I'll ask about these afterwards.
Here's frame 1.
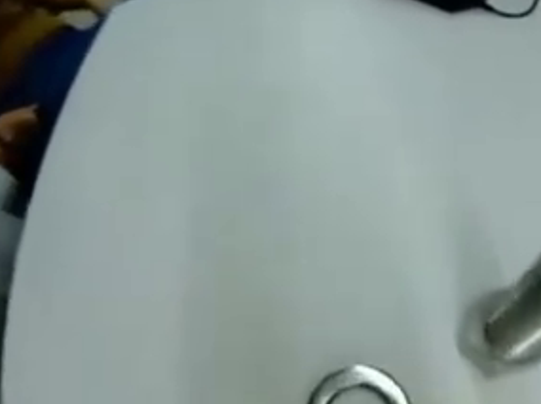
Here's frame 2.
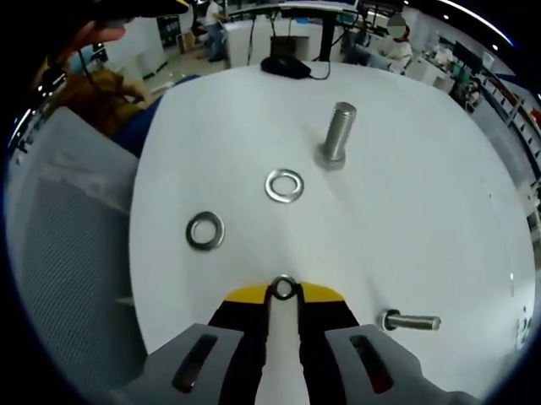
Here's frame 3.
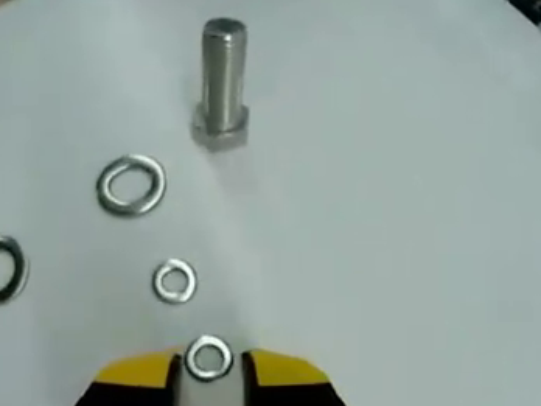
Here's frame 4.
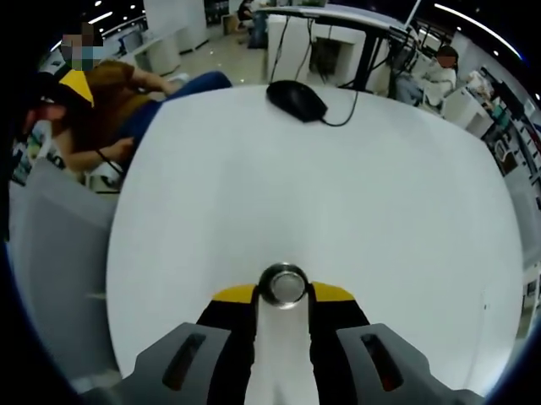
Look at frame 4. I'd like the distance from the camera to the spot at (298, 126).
23.2 cm.
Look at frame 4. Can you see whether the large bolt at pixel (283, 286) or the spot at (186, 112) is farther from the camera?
The spot at (186, 112).
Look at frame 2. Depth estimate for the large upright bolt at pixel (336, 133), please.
13.9 cm.
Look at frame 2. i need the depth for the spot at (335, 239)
14.0 cm.
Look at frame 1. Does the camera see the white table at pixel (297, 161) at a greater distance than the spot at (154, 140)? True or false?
False.
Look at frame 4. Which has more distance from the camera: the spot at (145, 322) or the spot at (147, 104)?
The spot at (147, 104).
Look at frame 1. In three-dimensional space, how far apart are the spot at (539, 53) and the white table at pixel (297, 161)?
17.1 cm.
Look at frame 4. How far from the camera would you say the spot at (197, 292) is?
14.0 cm.
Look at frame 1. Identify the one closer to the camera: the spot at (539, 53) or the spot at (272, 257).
The spot at (272, 257).
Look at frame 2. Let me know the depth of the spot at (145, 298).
11.2 cm.
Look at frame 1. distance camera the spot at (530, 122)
17.0 cm.
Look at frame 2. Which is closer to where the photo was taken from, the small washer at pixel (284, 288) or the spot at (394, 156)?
The small washer at pixel (284, 288).
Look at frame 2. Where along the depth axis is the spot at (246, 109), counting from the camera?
22.5 cm.
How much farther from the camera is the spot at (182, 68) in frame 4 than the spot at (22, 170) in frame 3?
200.4 cm.
